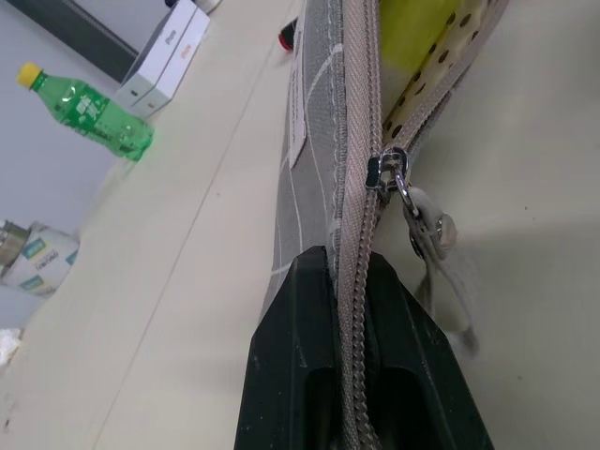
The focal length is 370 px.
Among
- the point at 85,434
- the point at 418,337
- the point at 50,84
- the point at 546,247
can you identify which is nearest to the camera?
the point at 418,337

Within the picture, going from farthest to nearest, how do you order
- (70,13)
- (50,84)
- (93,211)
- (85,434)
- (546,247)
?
1. (70,13)
2. (93,211)
3. (50,84)
4. (85,434)
5. (546,247)

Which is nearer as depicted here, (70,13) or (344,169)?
(344,169)

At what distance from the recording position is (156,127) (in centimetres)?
51.4

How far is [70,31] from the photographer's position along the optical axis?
0.769m

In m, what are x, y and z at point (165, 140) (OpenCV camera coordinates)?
(-0.164, -0.105, 0.454)

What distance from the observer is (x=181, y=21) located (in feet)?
1.794

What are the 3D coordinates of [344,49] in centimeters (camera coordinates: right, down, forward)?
(0.9, -3.7, 7.8)

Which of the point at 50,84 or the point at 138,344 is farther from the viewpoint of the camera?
the point at 50,84

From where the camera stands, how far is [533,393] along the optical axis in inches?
3.63

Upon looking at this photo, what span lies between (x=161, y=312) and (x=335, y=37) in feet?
0.765

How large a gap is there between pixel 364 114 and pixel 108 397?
274mm

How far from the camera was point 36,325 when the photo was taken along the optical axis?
472mm

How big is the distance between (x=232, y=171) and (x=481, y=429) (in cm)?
25.4

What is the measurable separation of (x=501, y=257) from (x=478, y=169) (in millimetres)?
34

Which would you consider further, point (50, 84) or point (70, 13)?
point (70, 13)

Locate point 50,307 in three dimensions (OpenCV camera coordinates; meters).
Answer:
(-0.315, 0.104, 0.466)

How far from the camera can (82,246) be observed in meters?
0.500

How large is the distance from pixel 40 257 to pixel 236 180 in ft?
1.145

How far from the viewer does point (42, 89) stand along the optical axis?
1.414 ft

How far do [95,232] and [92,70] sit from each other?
0.522 m

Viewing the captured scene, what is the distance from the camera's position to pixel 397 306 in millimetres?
67

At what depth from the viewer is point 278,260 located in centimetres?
16.8
